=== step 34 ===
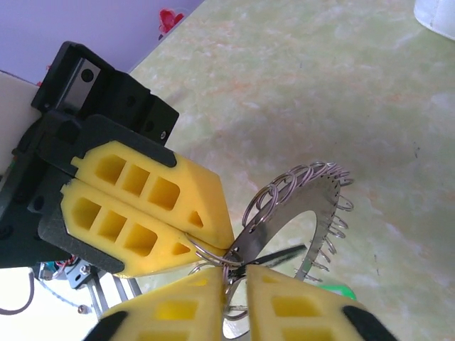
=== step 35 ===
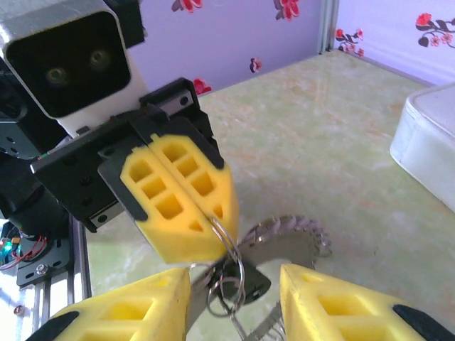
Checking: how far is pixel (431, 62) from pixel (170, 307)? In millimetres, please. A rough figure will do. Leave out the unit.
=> 720
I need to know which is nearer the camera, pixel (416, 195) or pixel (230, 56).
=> pixel (416, 195)
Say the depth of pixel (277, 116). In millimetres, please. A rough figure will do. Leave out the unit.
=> 566
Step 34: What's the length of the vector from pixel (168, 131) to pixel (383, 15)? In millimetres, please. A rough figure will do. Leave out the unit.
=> 359
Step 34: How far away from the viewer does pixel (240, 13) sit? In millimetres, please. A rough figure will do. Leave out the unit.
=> 494
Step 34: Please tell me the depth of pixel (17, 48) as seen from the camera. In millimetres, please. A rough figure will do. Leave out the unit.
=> 516
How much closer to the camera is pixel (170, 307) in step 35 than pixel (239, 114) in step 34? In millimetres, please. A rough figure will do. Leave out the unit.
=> 326
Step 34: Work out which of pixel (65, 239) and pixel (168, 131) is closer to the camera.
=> pixel (65, 239)
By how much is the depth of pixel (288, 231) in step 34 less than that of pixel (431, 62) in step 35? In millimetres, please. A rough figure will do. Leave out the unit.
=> 279
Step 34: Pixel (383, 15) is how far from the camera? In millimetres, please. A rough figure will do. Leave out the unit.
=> 362
